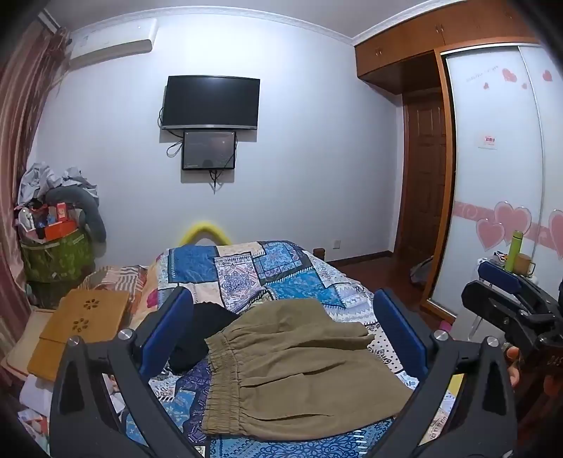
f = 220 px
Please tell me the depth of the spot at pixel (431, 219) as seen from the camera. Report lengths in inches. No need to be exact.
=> 74 inches.
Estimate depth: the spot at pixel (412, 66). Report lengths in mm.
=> 1254 millimetres.
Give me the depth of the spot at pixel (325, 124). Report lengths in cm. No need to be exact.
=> 178 centimetres.
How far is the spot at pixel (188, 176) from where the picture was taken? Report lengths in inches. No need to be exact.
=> 58 inches.
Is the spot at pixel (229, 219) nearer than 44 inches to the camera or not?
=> No.
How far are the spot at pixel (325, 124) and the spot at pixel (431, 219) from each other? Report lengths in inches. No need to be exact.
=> 57 inches.
